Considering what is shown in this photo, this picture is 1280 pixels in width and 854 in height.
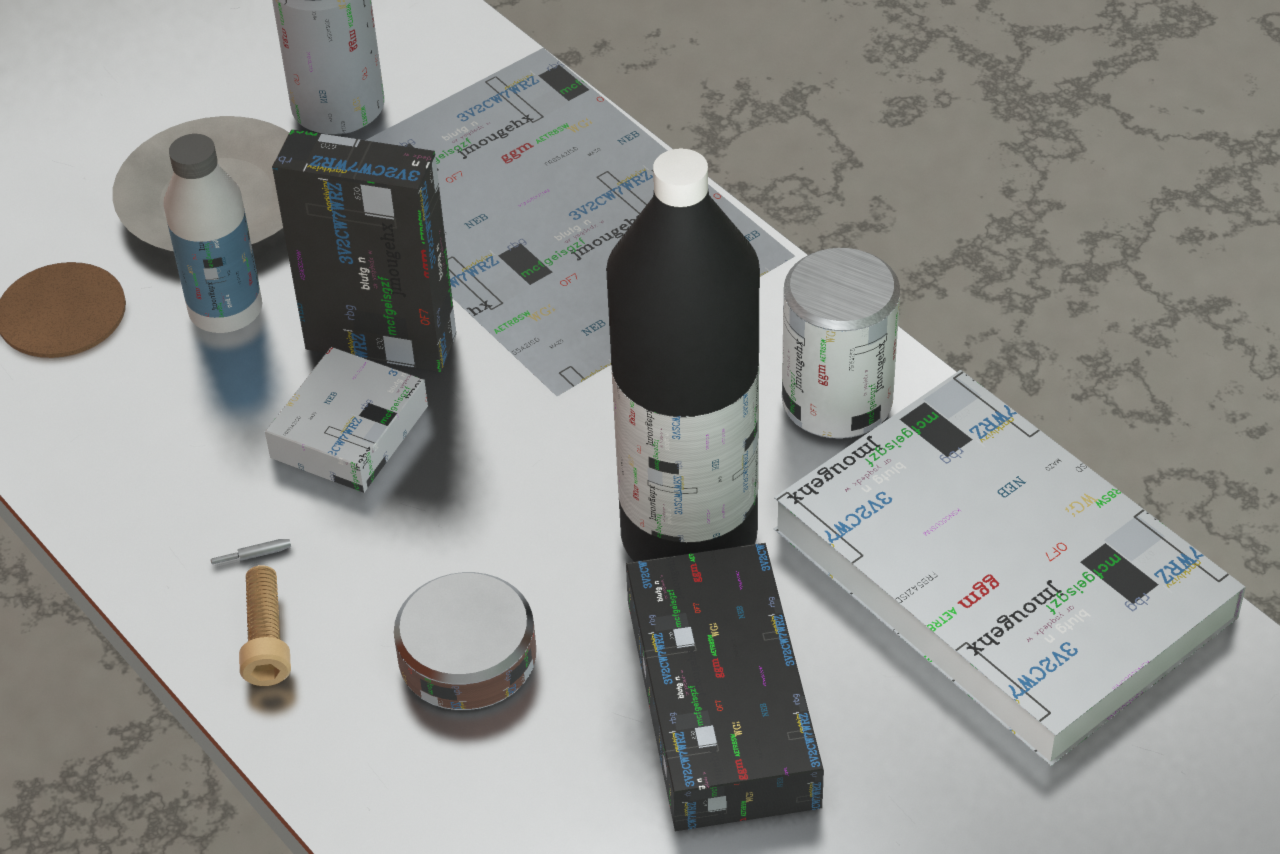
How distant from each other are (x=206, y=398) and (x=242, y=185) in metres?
0.21

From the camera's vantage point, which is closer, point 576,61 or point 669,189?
point 669,189

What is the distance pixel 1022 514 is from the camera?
1601mm

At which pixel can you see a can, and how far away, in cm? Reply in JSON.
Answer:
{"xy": [465, 640], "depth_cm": 154.4}

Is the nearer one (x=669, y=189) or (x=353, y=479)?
(x=669, y=189)

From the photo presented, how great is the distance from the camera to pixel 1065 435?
293.3 centimetres

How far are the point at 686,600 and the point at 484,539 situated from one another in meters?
0.16

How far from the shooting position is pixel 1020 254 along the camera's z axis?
10.275 feet

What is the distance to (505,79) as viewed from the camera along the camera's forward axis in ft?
6.37

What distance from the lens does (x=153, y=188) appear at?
1.86m

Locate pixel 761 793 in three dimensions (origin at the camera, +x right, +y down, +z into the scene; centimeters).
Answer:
(7.0, 21.0, 147.5)

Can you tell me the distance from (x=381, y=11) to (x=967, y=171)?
1.38 meters

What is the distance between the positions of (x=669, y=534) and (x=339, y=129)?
1.600 ft

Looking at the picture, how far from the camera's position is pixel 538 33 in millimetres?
3440

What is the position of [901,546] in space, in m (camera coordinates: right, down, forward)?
(0.162, 0.074, 1.587)

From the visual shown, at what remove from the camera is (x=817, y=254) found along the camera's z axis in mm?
1649

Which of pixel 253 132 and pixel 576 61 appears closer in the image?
pixel 253 132

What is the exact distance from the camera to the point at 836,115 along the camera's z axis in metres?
3.31
